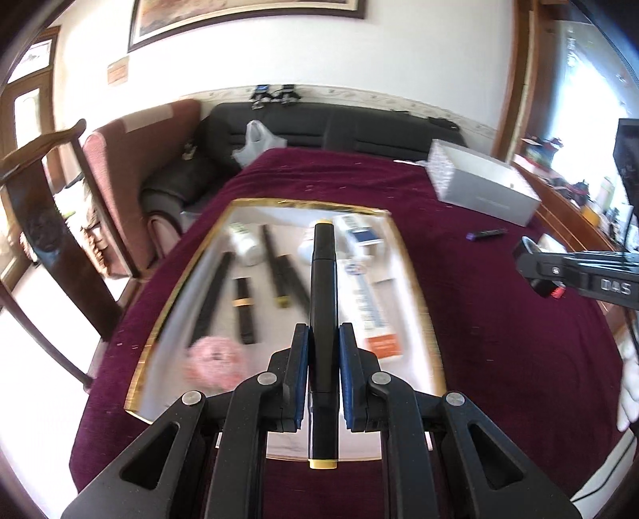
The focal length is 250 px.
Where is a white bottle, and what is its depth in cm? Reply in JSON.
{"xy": [248, 243], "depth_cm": 27.7}
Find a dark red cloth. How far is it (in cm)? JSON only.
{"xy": [499, 319], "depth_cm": 26.0}
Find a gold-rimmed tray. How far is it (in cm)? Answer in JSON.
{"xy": [401, 274], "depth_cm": 26.4}
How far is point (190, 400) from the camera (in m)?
0.061
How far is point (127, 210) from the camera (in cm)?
94.8
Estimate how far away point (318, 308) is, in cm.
11.9
